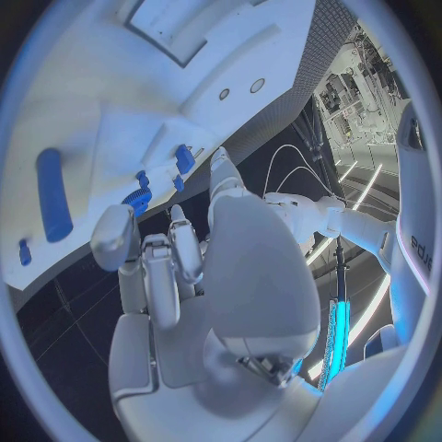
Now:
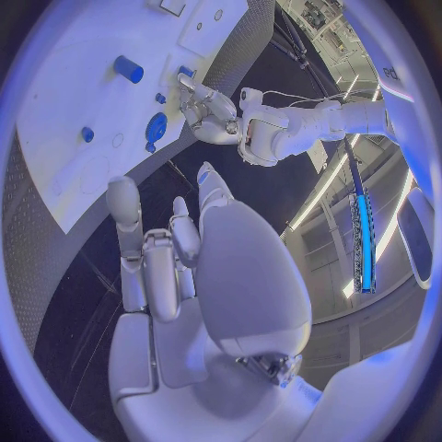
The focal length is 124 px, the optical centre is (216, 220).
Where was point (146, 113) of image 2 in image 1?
[121, 192]
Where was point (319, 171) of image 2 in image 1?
[304, 257]
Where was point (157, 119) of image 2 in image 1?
[135, 199]
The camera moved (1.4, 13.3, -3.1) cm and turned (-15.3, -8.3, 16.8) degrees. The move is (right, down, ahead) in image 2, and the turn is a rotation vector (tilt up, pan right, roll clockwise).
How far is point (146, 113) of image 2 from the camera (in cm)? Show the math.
Same point in image 1: (121, 192)
Lens distortion: too large to triangulate
Depth by eye ≈ 18.3 cm
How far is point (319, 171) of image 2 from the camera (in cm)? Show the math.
Same point in image 1: (304, 257)
Lens distortion: too large to triangulate
Depth by eye ≈ 92.9 cm
